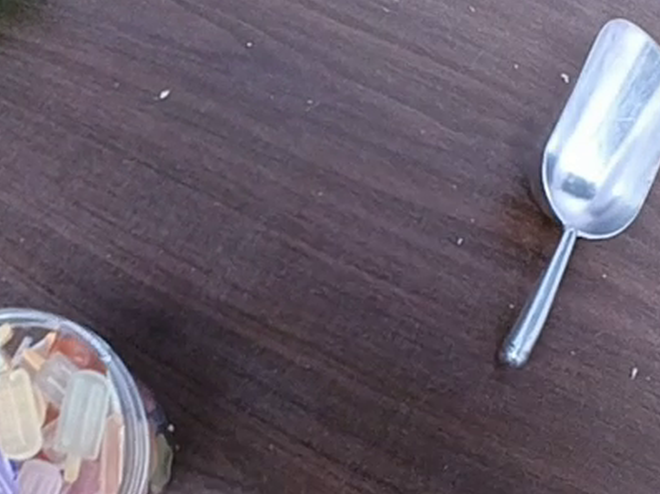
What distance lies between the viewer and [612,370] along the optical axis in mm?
236

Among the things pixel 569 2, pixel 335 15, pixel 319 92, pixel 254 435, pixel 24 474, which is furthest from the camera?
pixel 569 2

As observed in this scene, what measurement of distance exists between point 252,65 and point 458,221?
130 millimetres

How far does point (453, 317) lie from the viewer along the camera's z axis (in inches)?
9.35

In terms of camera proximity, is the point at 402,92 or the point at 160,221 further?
the point at 402,92

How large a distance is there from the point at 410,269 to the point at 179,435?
0.119m

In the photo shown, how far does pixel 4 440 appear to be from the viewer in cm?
14.9

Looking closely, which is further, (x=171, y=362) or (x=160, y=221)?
(x=160, y=221)

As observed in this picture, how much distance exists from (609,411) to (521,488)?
57mm

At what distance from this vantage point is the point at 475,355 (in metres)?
0.232

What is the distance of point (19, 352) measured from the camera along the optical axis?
0.532ft

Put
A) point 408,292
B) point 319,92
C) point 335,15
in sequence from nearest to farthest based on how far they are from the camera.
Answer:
point 408,292
point 319,92
point 335,15

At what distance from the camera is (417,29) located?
0.996 ft

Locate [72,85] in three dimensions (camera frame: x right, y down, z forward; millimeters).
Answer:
(-133, -85, 264)

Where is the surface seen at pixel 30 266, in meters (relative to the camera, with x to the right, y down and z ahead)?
(-0.132, 0.007, 0.224)

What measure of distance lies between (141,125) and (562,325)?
0.721ft

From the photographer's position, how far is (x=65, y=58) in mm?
270

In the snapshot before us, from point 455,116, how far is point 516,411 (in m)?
0.149

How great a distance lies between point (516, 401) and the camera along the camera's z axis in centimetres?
22.6

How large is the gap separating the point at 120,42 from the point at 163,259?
13.3cm

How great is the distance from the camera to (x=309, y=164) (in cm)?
25.9

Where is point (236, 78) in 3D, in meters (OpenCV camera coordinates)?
(-0.047, -0.086, 0.275)

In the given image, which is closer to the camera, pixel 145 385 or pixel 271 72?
pixel 145 385
